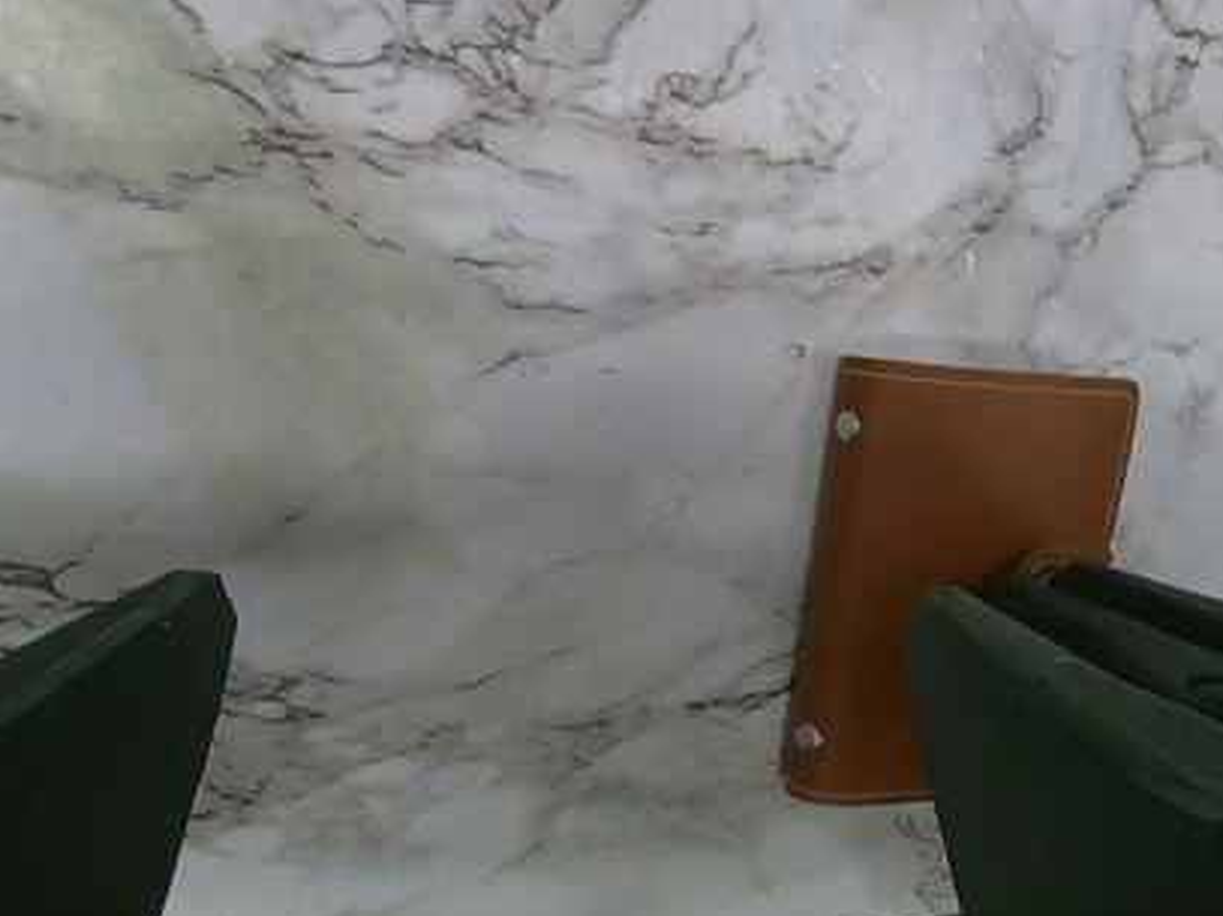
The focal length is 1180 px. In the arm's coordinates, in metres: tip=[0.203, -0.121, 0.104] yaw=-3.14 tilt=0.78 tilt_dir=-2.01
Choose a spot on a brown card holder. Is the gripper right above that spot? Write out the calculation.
Brown card holder: pixel (963, 470)
Where the gripper would land: (388, 482)
Gap right in the image ~ 0.127 m
Gap up in the image ~ -0.003 m
Image right, in the arm's axes = (cos(yaw), sin(yaw)) = (cos(-3.14), sin(-3.14)) = (-1.000, -0.002)
Image up, in the arm's axes = (-sin(yaw), cos(yaw)) = (0.002, -1.000)
Move = gap right * image right + gap up * image up = 0.127 * (-1.000, -0.002) + (-0.003) * (0.002, -1.000) = (-0.127, 0.003) m
Target = tip + move = (0.203, -0.121) + (-0.127, 0.003) = (0.076, -0.118) m
Distance to move = sqrt((-0.127)**2 + 0.003**2) = 0.127 m
Lined up (within 0.02 m)? 0.127 >= 0.02, so no
